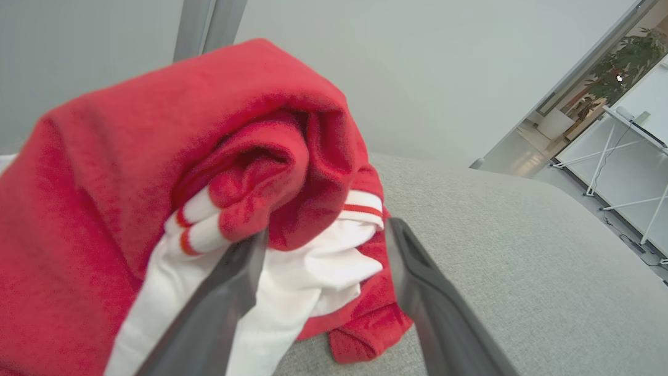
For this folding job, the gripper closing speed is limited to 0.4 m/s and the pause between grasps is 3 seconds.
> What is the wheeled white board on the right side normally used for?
It is normally used for writing or drawing notes that people can see and then wipe away.
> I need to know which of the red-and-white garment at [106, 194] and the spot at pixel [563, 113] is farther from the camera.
spot at pixel [563, 113]
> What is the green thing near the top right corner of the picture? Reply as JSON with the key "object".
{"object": "plant"}
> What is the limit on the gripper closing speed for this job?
0.4 m/s
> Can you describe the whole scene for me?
A crumpled bundle of red and white fabric lies on a light grey textured surface, with two dark gripper fingers reaching toward it. A pale panel stands behind it. On the right, the background opens to a room with a white board on a metal frame and a leafy plant.
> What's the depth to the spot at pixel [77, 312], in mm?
81
